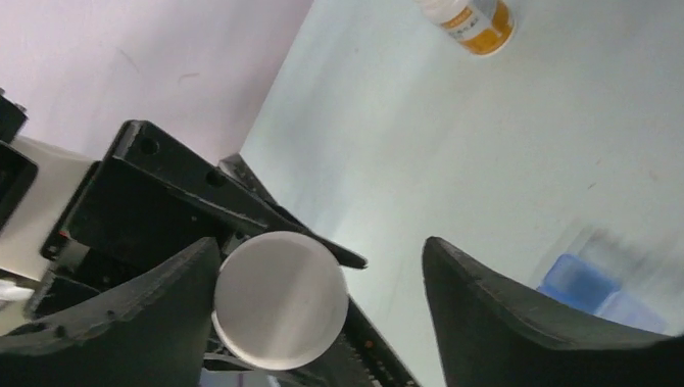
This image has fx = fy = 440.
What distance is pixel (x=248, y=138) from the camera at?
745 mm

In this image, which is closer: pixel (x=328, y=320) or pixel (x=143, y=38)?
pixel (x=328, y=320)

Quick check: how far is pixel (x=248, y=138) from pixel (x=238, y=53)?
140 mm

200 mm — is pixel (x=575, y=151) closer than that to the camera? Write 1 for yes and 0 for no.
0

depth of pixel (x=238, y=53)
715 mm

